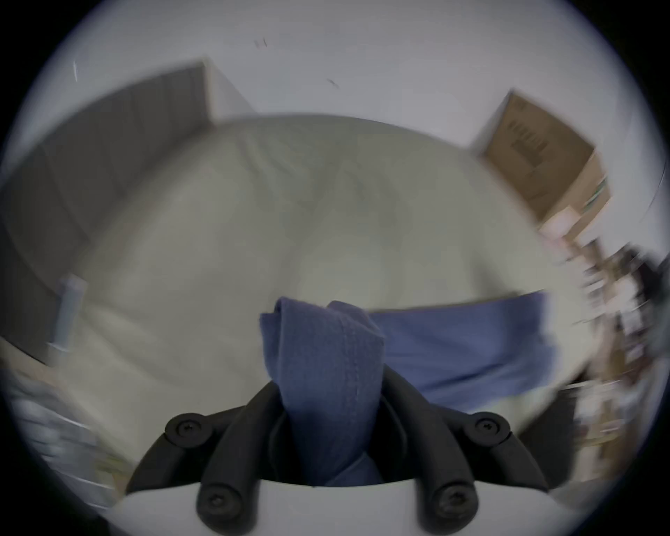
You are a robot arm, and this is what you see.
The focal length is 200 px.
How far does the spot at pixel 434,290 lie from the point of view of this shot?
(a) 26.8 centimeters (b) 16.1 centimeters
(a) 26.8 centimeters

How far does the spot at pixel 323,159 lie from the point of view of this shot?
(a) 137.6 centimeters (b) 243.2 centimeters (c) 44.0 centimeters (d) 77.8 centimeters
(c) 44.0 centimeters

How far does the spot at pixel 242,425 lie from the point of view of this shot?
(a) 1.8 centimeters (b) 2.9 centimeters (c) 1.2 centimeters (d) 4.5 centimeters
(d) 4.5 centimeters

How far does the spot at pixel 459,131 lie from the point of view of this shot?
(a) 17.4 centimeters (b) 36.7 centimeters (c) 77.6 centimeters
(c) 77.6 centimeters

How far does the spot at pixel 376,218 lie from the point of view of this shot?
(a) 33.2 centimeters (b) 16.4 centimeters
(a) 33.2 centimeters

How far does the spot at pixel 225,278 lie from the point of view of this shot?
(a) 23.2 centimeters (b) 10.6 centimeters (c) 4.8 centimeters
(a) 23.2 centimeters

